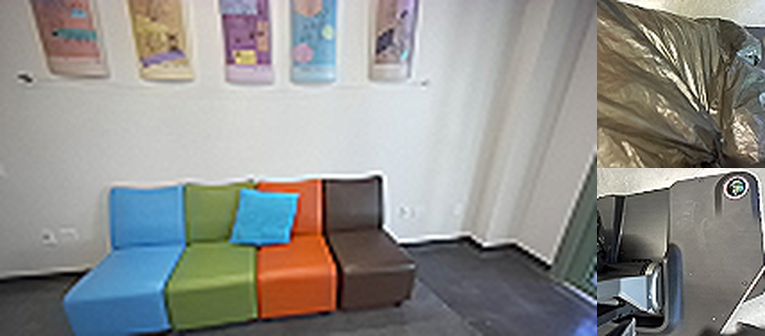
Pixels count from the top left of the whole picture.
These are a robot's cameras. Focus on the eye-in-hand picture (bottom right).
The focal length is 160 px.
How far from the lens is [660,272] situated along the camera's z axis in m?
0.366

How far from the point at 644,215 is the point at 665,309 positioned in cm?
29.6

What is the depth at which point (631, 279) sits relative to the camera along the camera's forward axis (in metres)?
0.293

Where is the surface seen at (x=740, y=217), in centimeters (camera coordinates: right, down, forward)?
(13.7, -8.1, 39.2)

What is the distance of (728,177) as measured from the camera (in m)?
0.405

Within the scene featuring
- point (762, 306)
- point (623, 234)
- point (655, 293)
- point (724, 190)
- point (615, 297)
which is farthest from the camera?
point (762, 306)

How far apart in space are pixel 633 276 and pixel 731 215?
0.265 m

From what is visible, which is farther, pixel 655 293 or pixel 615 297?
pixel 655 293

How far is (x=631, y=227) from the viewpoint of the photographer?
506 millimetres

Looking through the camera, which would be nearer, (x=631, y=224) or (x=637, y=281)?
(x=637, y=281)

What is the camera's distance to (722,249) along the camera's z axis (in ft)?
1.285

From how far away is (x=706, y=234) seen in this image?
1.323 feet

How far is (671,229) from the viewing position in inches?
16.73

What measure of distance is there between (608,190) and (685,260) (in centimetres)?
65.8

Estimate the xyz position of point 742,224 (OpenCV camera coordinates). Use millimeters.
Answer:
(140, -64, 389)

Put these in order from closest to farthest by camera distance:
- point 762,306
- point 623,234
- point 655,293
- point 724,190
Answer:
point 655,293, point 724,190, point 623,234, point 762,306

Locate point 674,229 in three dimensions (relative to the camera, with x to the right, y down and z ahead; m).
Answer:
(-0.017, -0.058, 0.422)

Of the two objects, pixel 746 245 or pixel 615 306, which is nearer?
pixel 615 306

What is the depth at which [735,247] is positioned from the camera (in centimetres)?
38.7

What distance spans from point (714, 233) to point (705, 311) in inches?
7.32

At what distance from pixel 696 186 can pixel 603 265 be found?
307 millimetres

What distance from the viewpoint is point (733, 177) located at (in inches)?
15.84

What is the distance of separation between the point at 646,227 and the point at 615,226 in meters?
0.103
